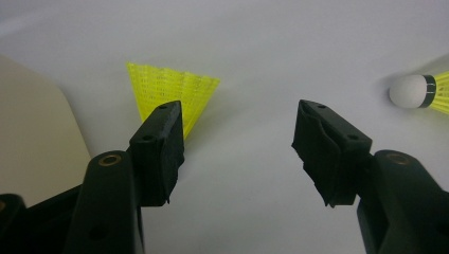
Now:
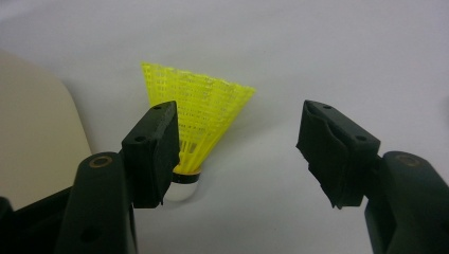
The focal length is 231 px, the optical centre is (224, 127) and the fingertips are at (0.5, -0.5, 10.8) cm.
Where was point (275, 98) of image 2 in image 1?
[239, 89]
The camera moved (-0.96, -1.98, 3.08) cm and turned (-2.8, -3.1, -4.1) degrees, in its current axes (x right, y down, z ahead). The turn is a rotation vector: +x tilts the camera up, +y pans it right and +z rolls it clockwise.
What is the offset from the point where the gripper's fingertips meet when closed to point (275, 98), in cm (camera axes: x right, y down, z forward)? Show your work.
In image 1: (239, 89)
Lens distortion: small
Without the rotation = (239, 89) rotated by (2.8, 3.1, 4.1) degrees = (255, 79)
Shift in x = 255 - 275 = -20 px
Pixels from centre = 255 - 224 = 31 px
Depth = (focal length * move right - pixels from centre * move ahead) / shift = (231 * (-0.96) - 31 * 3.08) / (-20) = (-221.76 - 95.48) / (-20) = -317.24 / (-20) = 15.9 cm
Right of the camera = (x - centre x) * depth / focal length = (275 - 224) * 15.9 / 231 = 3.5 cm
Down from the camera = (y - centre y) * depth / focal length = (98 - 127) * 15.9 / 231 = -2.0 cm
Offset = (right, down, depth) - fingertips = (3.5, -2.0, 15.9) - (0.5, -0.5, 10.8) = (3.0, -1.5, 5.1) cm
Between the fingers? no
